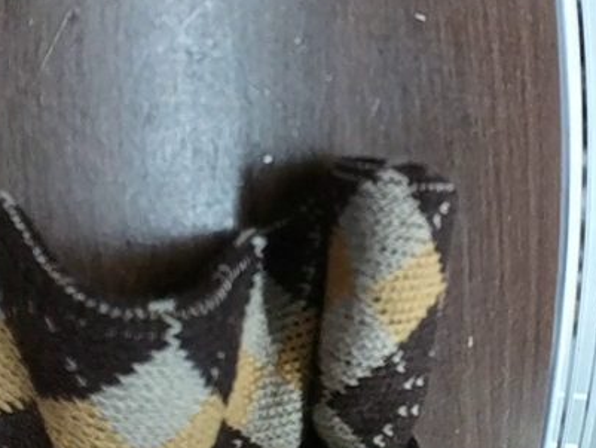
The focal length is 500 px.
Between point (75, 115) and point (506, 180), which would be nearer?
point (75, 115)

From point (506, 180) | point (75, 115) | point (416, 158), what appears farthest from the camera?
point (506, 180)

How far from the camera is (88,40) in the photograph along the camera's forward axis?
0.205ft

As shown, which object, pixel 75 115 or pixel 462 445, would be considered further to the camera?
pixel 462 445

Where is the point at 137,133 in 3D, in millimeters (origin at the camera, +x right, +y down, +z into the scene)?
(-23, -13, 69)

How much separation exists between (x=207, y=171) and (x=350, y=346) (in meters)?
0.034

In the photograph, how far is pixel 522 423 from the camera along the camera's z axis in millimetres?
159

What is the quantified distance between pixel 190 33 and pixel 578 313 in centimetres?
17.7

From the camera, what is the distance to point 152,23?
6.7cm

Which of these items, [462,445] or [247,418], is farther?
[462,445]

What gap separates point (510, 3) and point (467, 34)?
0.085 feet

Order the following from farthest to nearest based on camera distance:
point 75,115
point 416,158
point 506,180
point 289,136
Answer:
point 506,180, point 416,158, point 289,136, point 75,115

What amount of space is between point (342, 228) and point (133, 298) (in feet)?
0.108

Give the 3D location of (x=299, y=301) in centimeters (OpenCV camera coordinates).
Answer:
(0.0, 1.2, 8.0)

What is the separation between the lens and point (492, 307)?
0.132 m

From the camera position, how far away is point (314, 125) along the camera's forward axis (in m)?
0.087

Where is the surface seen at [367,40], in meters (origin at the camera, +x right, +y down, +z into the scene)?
(0.013, -0.036, 0.092)

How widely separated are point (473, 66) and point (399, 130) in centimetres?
3.2

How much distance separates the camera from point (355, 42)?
91mm

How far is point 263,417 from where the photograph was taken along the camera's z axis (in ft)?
0.258

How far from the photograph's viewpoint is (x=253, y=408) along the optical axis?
0.077 m

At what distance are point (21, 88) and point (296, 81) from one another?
1.79 inches

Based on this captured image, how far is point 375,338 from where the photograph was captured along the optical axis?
0.237 feet
